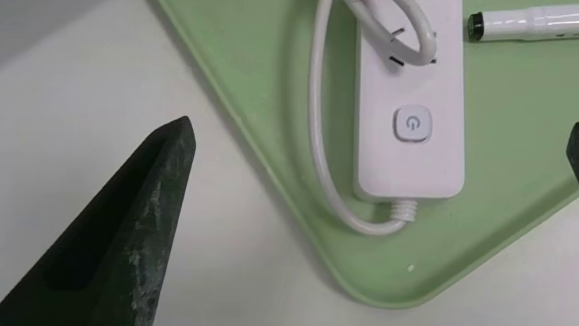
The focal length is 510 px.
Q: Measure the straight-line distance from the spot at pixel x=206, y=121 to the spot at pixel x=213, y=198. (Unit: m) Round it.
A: Approx. 0.04 m.
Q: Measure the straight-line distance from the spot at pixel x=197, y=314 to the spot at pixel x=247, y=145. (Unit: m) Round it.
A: Approx. 0.09 m.
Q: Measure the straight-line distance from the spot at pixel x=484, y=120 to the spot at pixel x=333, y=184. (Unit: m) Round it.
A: Approx. 0.09 m.
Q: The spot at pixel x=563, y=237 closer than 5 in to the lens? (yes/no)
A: No.
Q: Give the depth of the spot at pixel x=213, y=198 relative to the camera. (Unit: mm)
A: Approx. 264 mm.
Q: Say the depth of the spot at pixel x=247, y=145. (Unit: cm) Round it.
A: Approx. 27 cm.
